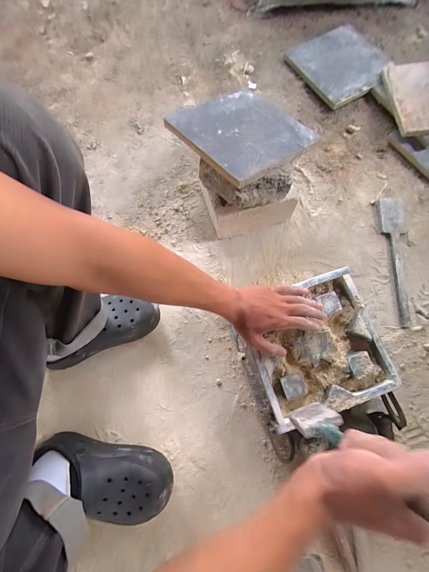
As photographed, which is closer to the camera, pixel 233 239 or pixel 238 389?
pixel 238 389

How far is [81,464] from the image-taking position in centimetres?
43.0

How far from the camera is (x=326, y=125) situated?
0.718 metres

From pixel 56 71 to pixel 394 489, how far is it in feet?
4.264

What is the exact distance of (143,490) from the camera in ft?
1.408

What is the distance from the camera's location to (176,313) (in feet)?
1.899

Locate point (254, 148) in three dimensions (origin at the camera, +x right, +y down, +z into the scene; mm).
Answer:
(82, -283, 499)

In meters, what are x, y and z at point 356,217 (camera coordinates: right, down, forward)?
(0.369, -0.177, 0.631)

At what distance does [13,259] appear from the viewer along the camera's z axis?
0.563ft

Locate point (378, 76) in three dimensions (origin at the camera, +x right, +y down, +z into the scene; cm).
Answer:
(48.4, -61.9, 71.7)

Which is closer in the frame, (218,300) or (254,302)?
(218,300)

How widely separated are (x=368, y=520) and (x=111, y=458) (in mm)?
431

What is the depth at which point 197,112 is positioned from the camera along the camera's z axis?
0.551m

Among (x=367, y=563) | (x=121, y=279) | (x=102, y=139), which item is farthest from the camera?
(x=102, y=139)

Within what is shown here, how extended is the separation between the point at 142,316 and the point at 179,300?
235 millimetres

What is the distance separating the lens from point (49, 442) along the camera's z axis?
0.476 m

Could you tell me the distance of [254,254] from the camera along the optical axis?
0.614 meters

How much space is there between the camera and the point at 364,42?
2.550ft

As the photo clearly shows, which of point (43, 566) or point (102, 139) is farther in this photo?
point (102, 139)

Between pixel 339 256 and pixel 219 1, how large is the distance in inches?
43.79

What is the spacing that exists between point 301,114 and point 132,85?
20.85 inches

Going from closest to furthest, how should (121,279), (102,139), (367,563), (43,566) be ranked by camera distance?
(121,279) < (43,566) < (367,563) < (102,139)

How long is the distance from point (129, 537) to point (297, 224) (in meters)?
0.781
